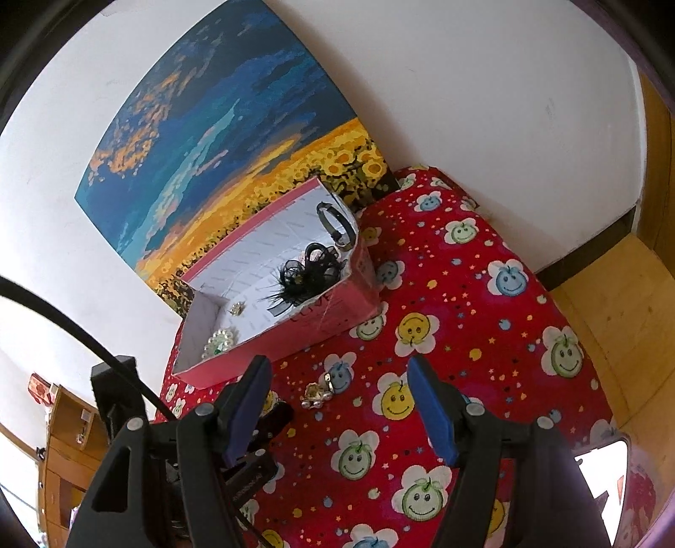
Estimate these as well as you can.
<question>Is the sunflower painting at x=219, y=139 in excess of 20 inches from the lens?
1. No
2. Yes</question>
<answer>1</answer>
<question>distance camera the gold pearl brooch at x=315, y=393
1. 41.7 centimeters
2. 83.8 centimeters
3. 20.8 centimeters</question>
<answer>3</answer>
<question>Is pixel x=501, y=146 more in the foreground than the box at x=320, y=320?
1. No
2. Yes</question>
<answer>1</answer>
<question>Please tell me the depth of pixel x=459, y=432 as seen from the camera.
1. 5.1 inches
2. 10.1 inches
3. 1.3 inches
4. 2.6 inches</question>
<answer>4</answer>
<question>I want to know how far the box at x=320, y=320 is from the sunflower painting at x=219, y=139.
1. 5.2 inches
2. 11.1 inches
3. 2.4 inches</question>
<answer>2</answer>
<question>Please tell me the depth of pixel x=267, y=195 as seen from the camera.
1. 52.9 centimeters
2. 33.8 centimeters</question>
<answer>2</answer>
